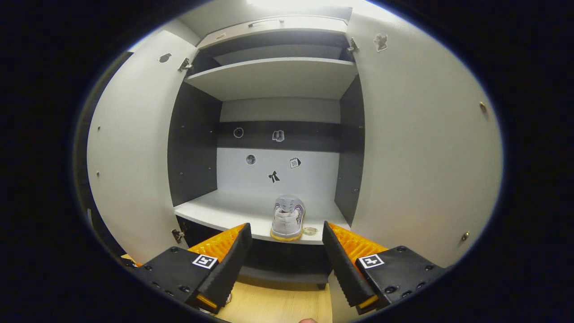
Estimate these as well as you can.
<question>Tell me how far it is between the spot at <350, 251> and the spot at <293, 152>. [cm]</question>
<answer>45.4 cm.</answer>
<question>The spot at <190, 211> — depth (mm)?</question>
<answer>323 mm.</answer>
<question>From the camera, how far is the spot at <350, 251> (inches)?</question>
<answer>3.2 in.</answer>
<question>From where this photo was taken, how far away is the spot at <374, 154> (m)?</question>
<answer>0.199 m.</answer>
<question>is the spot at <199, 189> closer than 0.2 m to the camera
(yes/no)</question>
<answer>No.</answer>
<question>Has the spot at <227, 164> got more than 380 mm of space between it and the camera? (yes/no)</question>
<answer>Yes.</answer>
